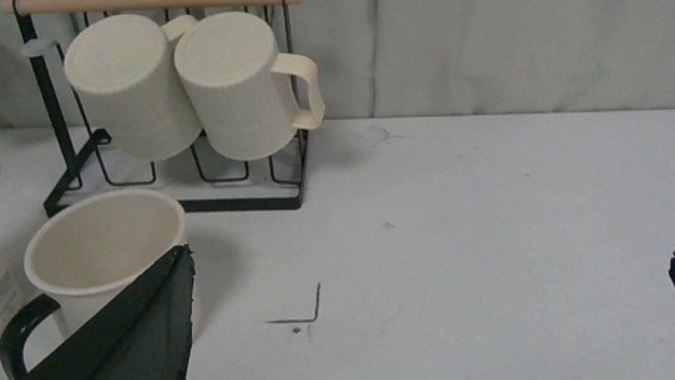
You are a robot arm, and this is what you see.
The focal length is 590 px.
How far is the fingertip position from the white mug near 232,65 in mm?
~338 millimetres.
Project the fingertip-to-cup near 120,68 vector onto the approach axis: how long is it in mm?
~301 millimetres.
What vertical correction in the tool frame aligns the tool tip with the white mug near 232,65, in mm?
108 millimetres down.
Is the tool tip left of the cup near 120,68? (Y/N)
N.
